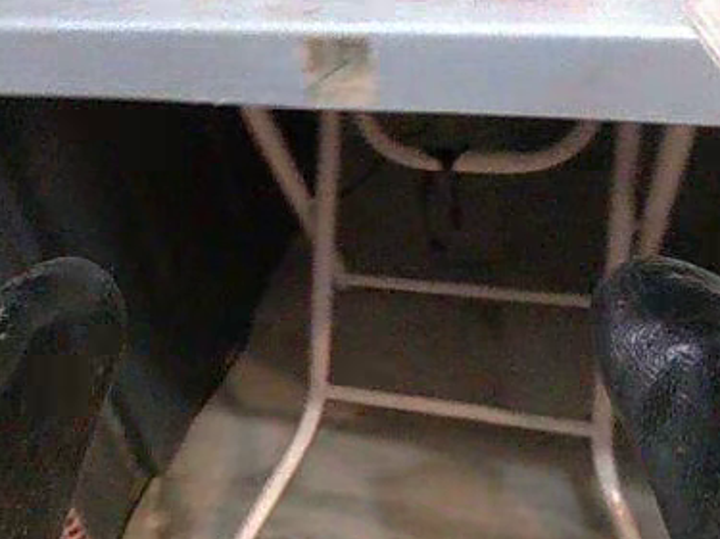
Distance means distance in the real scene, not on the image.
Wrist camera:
Any idea how far point (340,430) is from point (667,267)? Reply in plain English.
roughly 38.4 inches
Please tell me the depth of point (340,430) as seen from the camera. Reply in plain English.
That's 41.2 inches.
How far is point (29,37) from where the picture was taken? Reply in plain English.
Estimated at 15.0 inches.
camera to point (56,478) distance pls
Reply in plain English.
It's 3.1 inches away.
Which is nearer in depth, point (540,68) or point (317,501)? Reply in plain English.
Point (540,68) is nearer the lens.
Which is farther out, point (271,509) or point (667,267)? Reply in plain English.
That's point (271,509).
